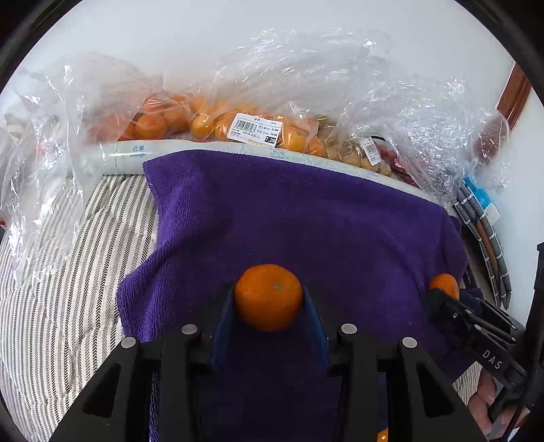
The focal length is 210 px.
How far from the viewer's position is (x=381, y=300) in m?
0.154

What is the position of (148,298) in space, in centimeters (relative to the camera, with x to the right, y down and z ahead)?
(-6.0, 3.2, 8.9)

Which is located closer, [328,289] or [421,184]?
[328,289]

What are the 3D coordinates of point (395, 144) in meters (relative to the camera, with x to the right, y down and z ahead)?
(0.171, -0.122, 0.224)

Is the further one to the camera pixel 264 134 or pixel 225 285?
pixel 264 134

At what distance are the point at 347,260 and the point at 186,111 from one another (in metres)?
0.247

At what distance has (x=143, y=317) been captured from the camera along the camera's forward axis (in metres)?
0.084

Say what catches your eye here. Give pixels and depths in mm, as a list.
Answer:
- white rolled tube (126, 155): 148 mm
- purple towel (289, 218): 175 mm
- orange mandarin (269, 296): 105 mm

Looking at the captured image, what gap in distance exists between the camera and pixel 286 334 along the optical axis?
12.3cm

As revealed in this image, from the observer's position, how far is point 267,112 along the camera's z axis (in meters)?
0.221

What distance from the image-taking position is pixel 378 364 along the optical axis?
0.061 meters

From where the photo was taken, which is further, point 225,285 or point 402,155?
point 402,155

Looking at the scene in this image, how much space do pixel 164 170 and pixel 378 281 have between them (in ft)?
0.644

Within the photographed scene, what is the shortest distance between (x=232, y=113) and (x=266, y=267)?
0.193m

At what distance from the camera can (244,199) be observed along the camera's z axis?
6.45 inches

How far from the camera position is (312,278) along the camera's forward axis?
0.151 metres

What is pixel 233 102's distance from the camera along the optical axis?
0.707 ft

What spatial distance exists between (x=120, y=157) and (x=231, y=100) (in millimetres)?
148
